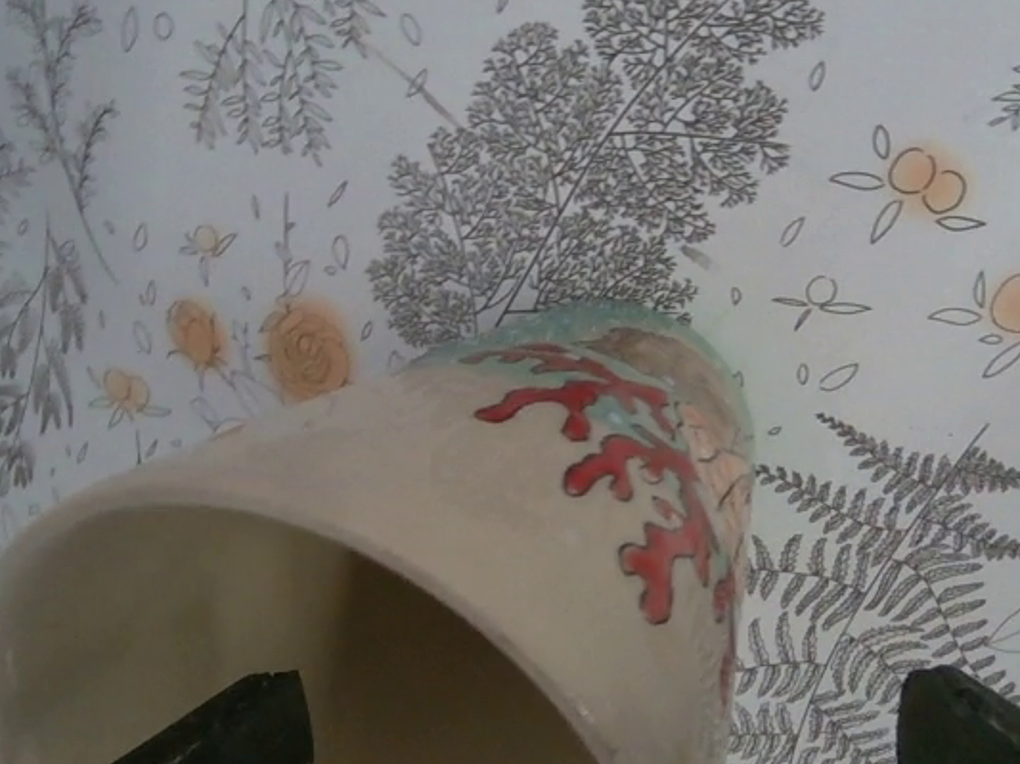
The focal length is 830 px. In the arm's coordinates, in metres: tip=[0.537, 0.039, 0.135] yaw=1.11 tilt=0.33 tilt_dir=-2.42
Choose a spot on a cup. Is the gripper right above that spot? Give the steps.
Cup: at (452, 540)
Going straight down, the gripper lands at: (732, 433)
Error right in the image: about -0.012 m
Error up in the image: about 0.026 m (measured in the arm's xy plane; from this camera angle, the point appears below the landing spot)
Image right, in the arm's axes = (cos(yaw), sin(yaw)) = (cos(1.11), sin(1.11)) = (0.445, 0.896)
Image up, in the arm's axes = (-sin(yaw), cos(yaw)) = (-0.896, 0.445)
Move = error right * image right + error up * image up = -0.012 * (0.445, 0.896) + 0.026 * (-0.896, 0.445) = (-0.029, 0.001) m
Target = tip + move = (0.537, 0.039) + (-0.029, 0.001) = (0.508, 0.040) m
Length of the move = sqrt((-0.029)^2 + 0.001^2) = 0.029 m
Lined up (within 0.02 m)? 0.029 >= 0.02, so no
